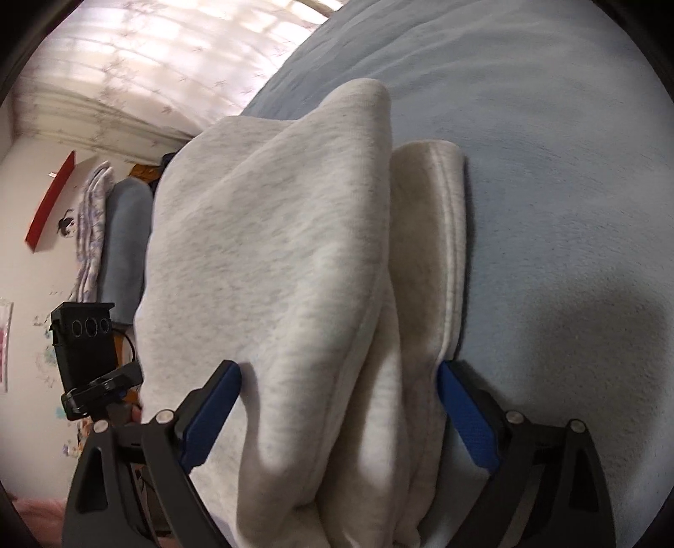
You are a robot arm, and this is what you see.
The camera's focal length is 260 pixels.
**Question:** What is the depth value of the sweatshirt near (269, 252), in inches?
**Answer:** Looks like 4.2 in.

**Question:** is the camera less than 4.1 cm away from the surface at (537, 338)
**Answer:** nope

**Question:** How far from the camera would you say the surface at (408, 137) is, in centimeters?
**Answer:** Close to 15.8 cm.

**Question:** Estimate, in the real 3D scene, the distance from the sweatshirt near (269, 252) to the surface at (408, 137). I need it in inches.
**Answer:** About 5.2 in.

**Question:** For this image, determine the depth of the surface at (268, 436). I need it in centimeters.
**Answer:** About 7.9 cm from the camera.

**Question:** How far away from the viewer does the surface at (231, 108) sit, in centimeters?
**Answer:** Its depth is about 102.6 cm.

